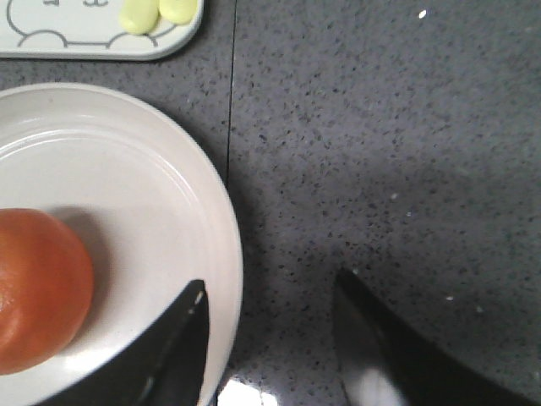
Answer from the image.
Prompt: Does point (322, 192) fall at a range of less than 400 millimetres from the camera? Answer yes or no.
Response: Yes.

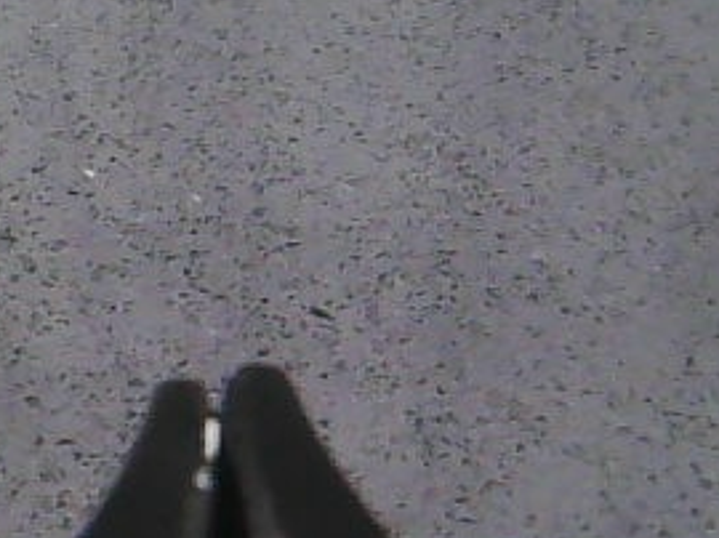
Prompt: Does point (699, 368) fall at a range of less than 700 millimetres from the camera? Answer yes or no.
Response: Yes.

